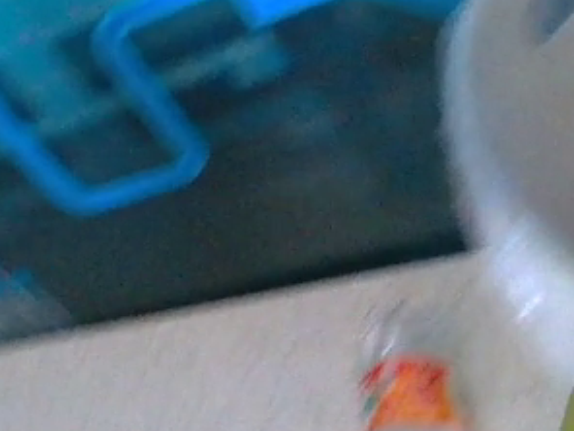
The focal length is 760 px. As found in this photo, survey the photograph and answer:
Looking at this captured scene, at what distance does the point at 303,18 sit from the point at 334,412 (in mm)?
281

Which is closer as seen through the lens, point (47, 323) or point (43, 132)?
point (43, 132)

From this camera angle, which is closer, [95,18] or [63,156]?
[95,18]

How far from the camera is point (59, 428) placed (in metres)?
0.666

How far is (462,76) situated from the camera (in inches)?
10.76

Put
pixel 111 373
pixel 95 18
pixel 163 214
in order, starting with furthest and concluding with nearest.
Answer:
pixel 111 373 → pixel 163 214 → pixel 95 18

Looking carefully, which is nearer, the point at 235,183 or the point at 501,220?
the point at 501,220

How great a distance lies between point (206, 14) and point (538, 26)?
0.657 ft

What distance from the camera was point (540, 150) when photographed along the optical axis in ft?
1.093

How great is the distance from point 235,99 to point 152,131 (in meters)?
0.067

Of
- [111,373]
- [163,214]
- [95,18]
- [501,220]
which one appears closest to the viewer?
[501,220]

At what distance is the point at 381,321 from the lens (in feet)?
1.948

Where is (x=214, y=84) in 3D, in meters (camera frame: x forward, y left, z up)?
(0.494, 0.048, 0.086)

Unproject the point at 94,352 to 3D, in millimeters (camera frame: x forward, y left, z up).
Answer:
(704, 180, -127)

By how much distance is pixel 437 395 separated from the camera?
1.613ft

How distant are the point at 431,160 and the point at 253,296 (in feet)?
0.693

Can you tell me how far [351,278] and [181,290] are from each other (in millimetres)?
150

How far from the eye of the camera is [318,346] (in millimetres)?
604

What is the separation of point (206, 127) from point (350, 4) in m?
0.137

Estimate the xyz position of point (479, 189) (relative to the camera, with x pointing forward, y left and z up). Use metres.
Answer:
(0.245, -0.059, 0.009)

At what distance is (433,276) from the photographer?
1.959 feet

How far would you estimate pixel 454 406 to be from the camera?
501 millimetres

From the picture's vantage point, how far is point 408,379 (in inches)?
19.41
